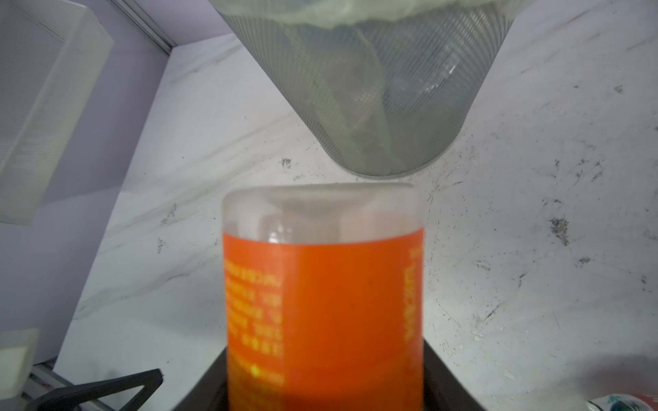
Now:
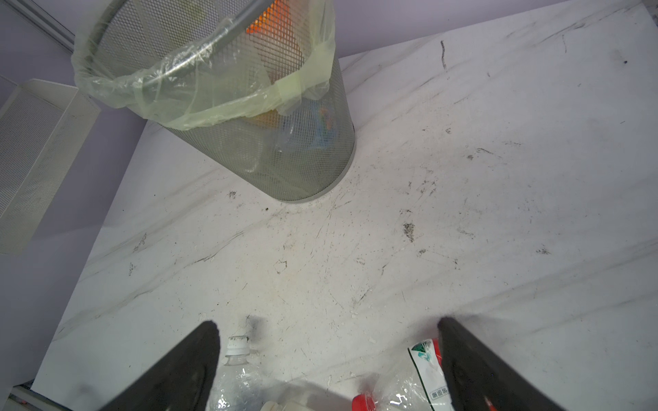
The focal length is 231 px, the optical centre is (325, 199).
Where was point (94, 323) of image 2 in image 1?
[120, 305]
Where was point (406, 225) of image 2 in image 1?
[555, 221]
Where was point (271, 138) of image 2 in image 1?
[434, 73]
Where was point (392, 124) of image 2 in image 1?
[522, 77]
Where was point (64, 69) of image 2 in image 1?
out of view
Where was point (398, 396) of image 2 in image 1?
out of view
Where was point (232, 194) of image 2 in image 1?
[286, 162]
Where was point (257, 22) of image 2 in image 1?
out of view
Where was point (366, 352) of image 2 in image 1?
[501, 391]
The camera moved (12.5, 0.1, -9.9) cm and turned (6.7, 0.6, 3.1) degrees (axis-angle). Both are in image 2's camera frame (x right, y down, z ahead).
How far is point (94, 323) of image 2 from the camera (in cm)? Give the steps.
Same point in image 1: (120, 305)
Lens distortion: small, but non-square pixels can throw off triangulation
Estimated depth ≈ 48.6 cm
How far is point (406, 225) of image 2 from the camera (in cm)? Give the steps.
Same point in image 1: (555, 221)
Lens distortion: small
With the camera's turn undone = (555, 221) rotated by (-6.7, -0.6, -3.1) degrees = (555, 236)
Parallax in x = 555 - 406 = 149 px
Pixels from centre = 555 - 325 = 230 px
Depth = (focal length * move right - pixels from centre * move ahead) / parallax = (231 * 12.5 - 230 * (-9.9)) / 149 = (2887.5 - (-2277)) / 149 = 5164.5 / 149 = 34.7 cm
